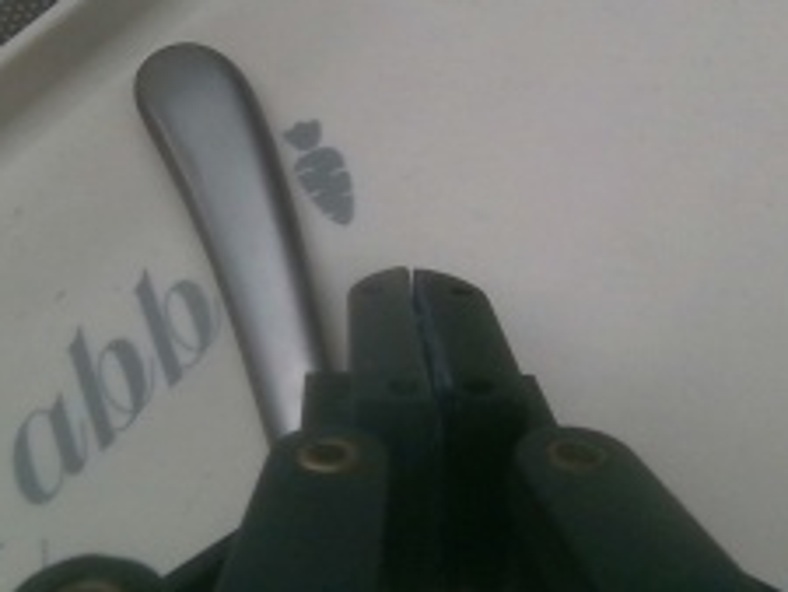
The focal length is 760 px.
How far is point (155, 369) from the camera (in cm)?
11.5
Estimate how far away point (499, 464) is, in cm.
7.7
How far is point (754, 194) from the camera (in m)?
0.123
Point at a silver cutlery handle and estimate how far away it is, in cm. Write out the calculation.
Position in the image: (232, 201)
Edge pixels: (208, 248), (293, 215)
Size in pixels = sqrt((293 - 208)^2 + (248 - 215)^2) = 91 px
Physical size: about 1.4 cm
Depth = focal length * physical size / size in pixels = 760 * 1.4 / 91 = 11.7 cm
